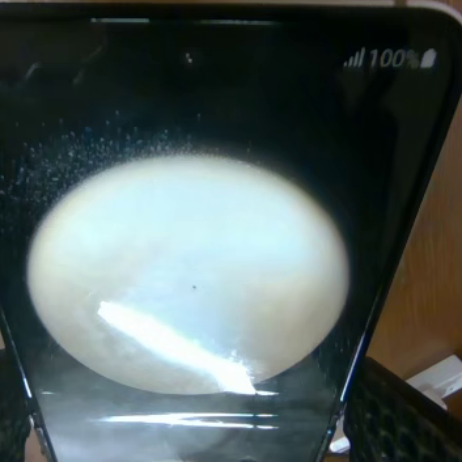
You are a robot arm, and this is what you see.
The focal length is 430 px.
Q: whats the distance gripper tips -> the phone
Use centimeters.
A: 6.5 cm
